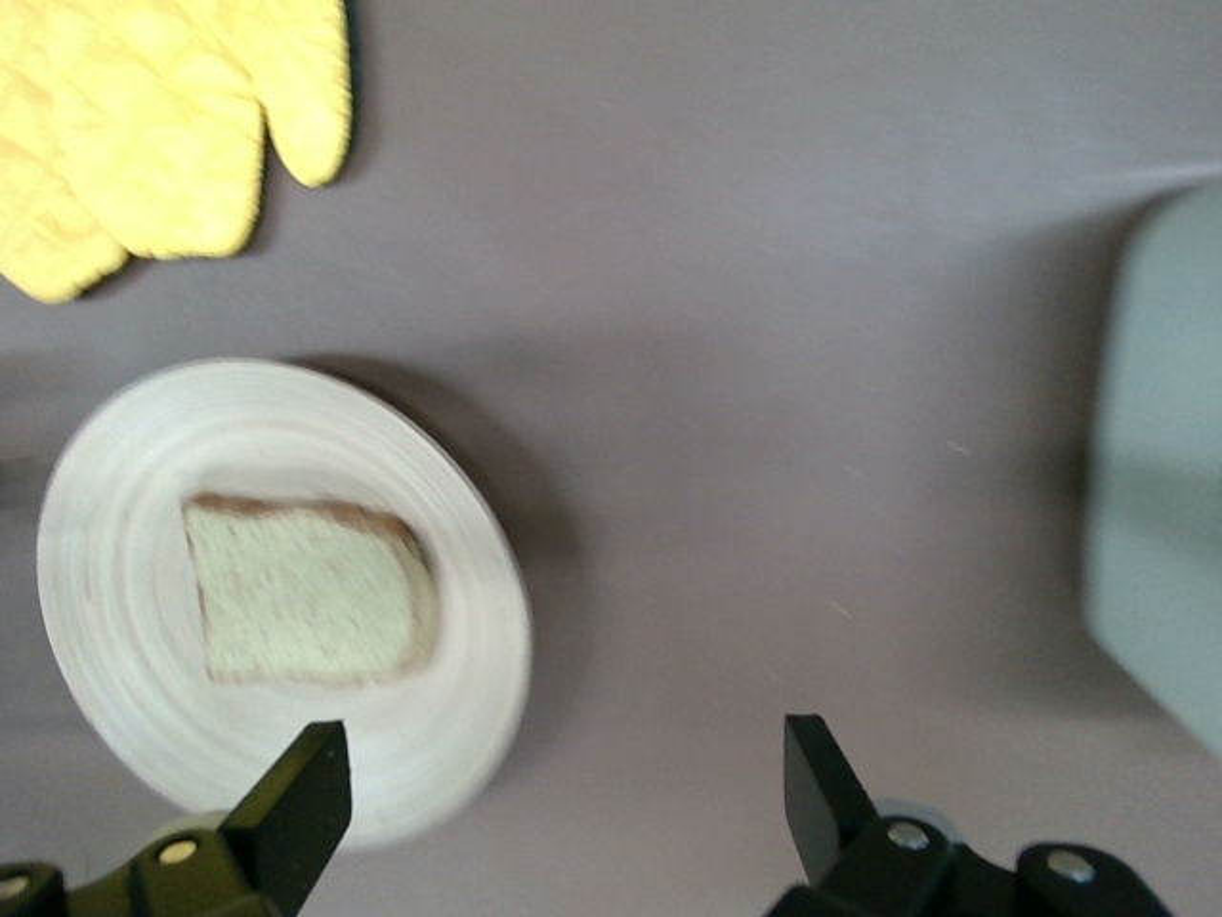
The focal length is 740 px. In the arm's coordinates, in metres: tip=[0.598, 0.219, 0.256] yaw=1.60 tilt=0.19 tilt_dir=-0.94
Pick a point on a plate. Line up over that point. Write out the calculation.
Plate: pixel (249, 428)
Where the gripper would land: (663, 468)
Error right in the image ≈ -0.227 m
Error up in the image ≈ 0.024 m
Image right, in the arm's axes = (cos(yaw), sin(yaw)) = (cos(1.60), sin(1.60)) = (-0.029, 1.000)
Image up, in the arm's axes = (-sin(yaw), cos(yaw)) = (-1.000, -0.029)
Move = error right · image right + error up · image up = -0.227 · (-0.029, 1.000) + 0.024 · (-1.000, -0.029) = (-0.017, -0.228) m
Target = tip + move = (0.598, 0.219) + (-0.017, -0.228) = (0.581, -0.009) m
Distance to move = √((-0.017)² + (-0.228)²) = 0.229 m
Lined up before the move (within 0.02 m)? 0.229 ≥ 0.02, so no
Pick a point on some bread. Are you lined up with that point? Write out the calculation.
Bread: pixel (316, 591)
Where the gripper would land: (663, 468)
Error right in the image ≈ -0.202 m
Error up in the image ≈ -0.074 m
Image right, in the arm's axes = (cos(yaw), sin(yaw)) = (cos(1.60), sin(1.60)) = (-0.029, 1.000)
Image up, in the arm's axes = (-sin(yaw), cos(yaw)) = (-1.000, -0.029)
Move = error right · image right + error up · image up = -0.202 · (-0.029, 1.000) + (-0.074) · (-1.000, -0.029) = (0.080, -0.200) m
Target = tip + move = (0.598, 0.219) + (0.080, -0.200) = (0.678, 0.019) m
Distance to move = √(0.080² + (-0.200)²) = 0.215 m
Lined up (within 0.02 m)? 0.215 ≥ 0.02, so no
